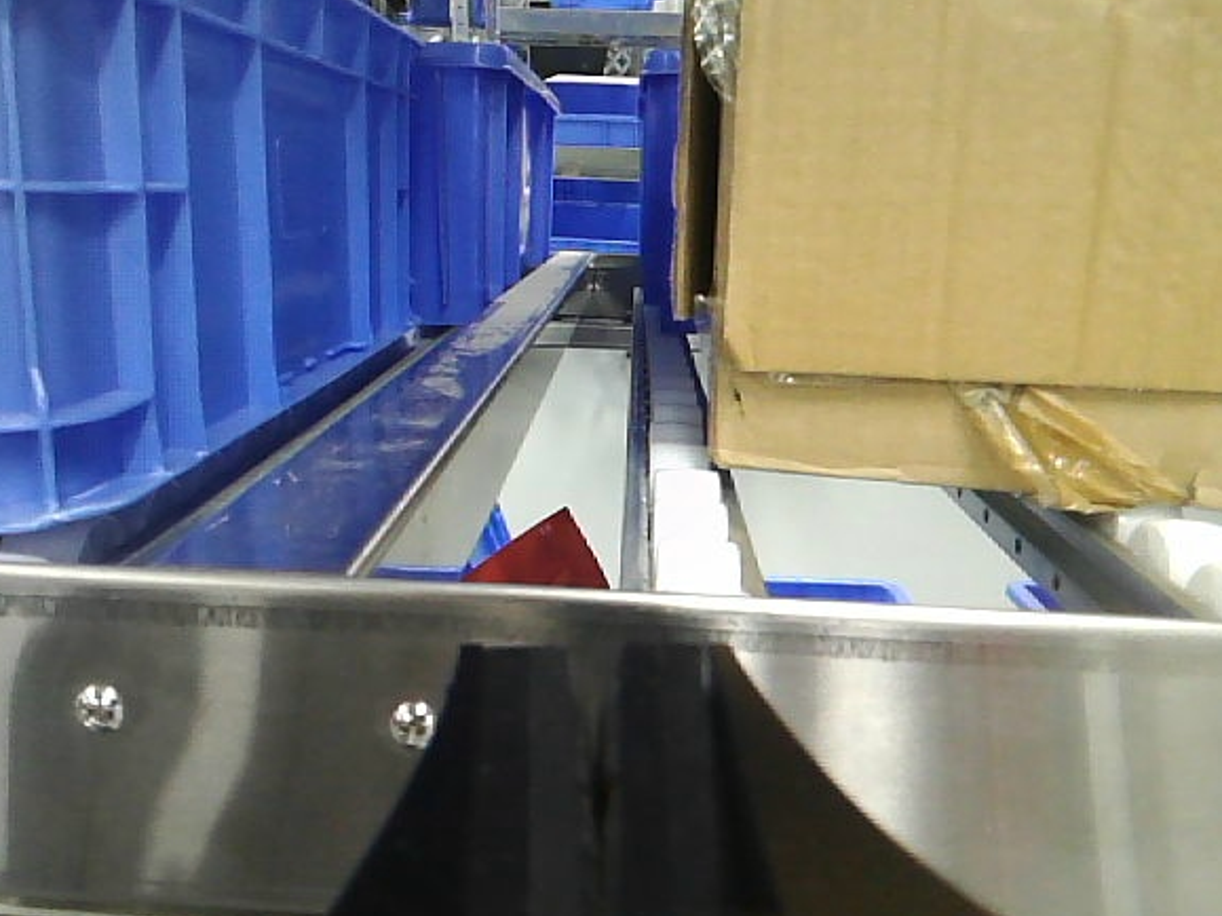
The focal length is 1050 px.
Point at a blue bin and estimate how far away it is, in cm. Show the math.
Location: (482, 161)
Edge pixels: (479, 312), (486, 44)
Span in the image = √((486 - 479)² + (312 - 44)²) = 268 px
Real span ≈ 16.6 cm
Depth = focal length · real span / span in the image = 1050 · 16.6 / 268 = 65.0 cm
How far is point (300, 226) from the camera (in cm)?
42.6
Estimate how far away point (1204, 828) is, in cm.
19.8
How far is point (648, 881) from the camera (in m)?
0.077
